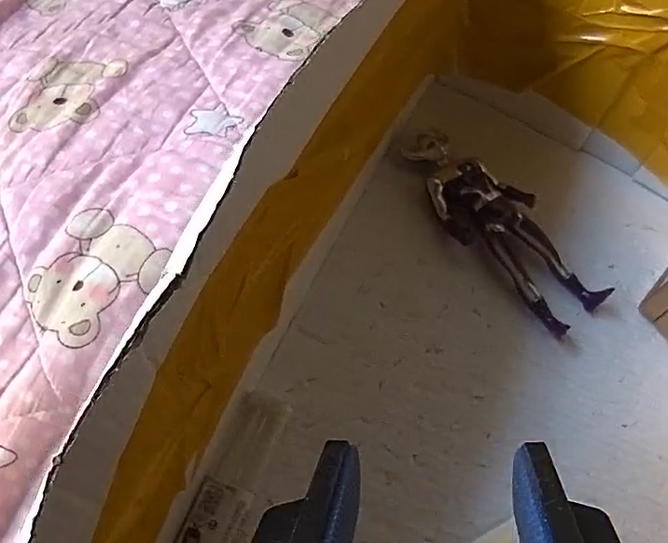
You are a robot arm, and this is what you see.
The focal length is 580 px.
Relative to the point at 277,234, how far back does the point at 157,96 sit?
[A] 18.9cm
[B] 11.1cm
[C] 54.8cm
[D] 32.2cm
B
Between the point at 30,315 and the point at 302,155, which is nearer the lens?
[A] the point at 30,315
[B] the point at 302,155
B
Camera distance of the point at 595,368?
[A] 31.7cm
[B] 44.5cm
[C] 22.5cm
C
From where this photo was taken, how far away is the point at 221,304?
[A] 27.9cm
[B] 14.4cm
B
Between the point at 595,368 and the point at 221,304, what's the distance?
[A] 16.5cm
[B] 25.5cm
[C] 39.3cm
A
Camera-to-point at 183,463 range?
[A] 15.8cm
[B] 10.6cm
A
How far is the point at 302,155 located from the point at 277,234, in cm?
2.4cm.
